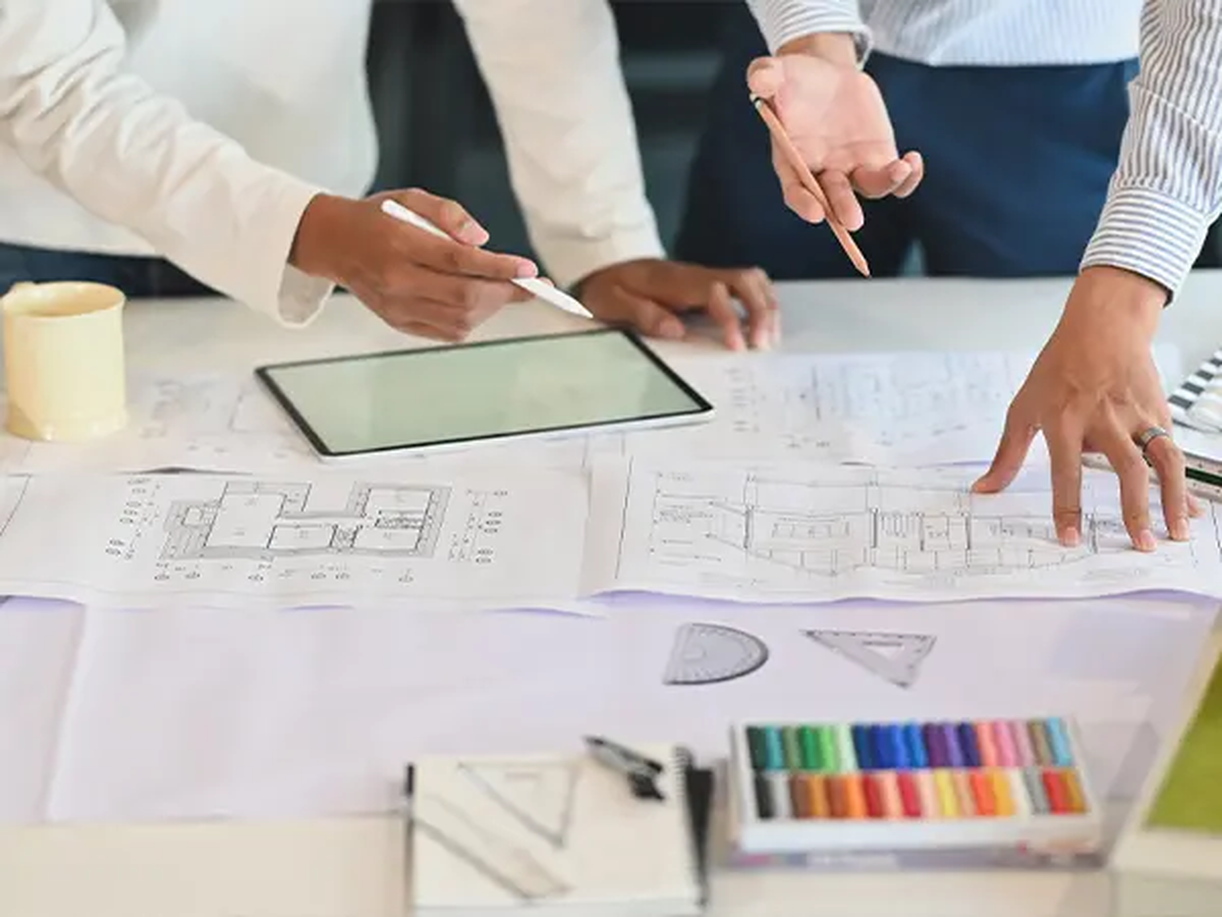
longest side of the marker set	0.6 ft
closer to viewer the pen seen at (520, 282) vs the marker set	the marker set
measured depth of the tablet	5.5 ft
